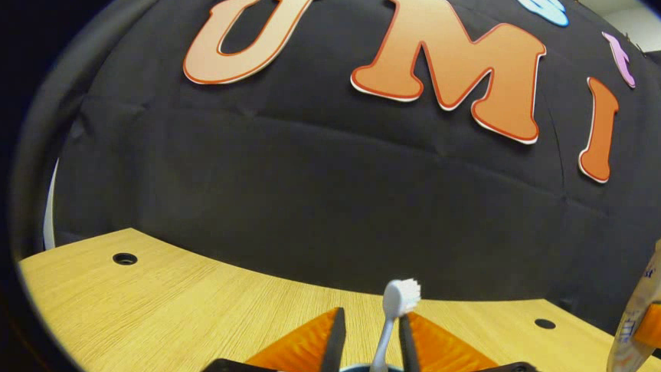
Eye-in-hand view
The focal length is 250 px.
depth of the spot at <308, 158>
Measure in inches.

15.8

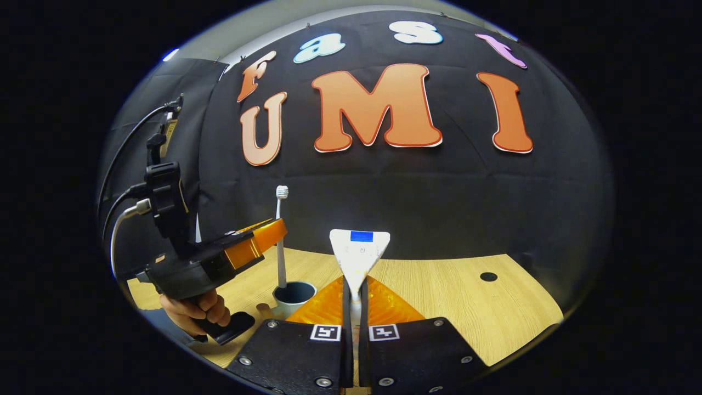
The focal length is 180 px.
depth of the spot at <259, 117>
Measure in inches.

21.3

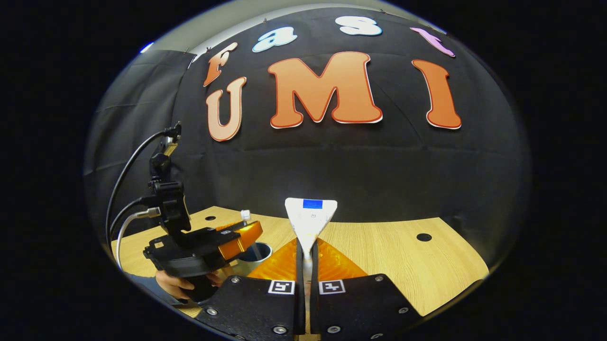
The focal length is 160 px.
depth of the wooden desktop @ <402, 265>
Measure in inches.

9.2

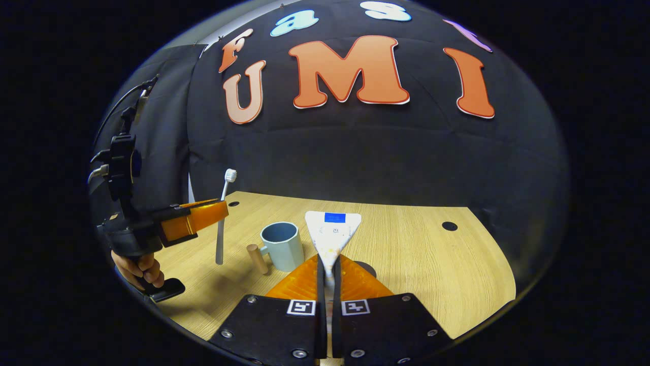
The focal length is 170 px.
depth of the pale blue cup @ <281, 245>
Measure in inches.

9.9

